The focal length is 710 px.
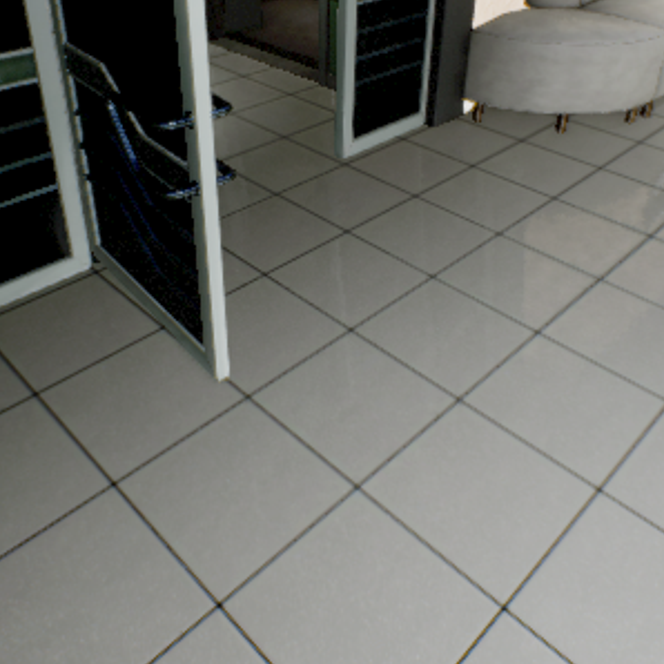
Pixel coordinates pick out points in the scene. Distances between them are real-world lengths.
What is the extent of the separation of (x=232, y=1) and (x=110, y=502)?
15.3 feet

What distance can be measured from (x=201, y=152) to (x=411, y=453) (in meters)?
1.11

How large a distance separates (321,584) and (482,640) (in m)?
0.41

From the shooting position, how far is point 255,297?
114 inches

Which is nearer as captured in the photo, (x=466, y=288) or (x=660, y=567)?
(x=660, y=567)

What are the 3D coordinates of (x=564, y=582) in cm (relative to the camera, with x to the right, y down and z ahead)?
(60, 62, 200)

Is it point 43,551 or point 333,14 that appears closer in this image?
point 43,551

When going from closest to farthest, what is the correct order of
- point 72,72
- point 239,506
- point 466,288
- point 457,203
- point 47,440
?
point 239,506 < point 47,440 < point 72,72 < point 466,288 < point 457,203

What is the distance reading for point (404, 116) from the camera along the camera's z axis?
4.14m

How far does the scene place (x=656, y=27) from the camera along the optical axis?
3.99 metres

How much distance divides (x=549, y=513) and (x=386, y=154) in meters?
2.35

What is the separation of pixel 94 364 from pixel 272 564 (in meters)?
1.01

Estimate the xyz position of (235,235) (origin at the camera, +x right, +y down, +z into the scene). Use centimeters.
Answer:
(-45, -47, 325)

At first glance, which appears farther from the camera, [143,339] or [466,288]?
[466,288]

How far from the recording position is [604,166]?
3.87m

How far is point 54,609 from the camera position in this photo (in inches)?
75.5

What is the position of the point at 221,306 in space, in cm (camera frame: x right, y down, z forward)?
(-36, -10, 233)

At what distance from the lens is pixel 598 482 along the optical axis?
2237mm

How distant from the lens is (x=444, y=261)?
3.11m

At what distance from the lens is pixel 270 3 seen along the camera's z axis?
6.54 m

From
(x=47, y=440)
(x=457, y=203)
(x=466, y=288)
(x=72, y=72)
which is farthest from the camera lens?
(x=457, y=203)

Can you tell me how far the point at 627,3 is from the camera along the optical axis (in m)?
4.31

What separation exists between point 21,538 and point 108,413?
0.46 meters
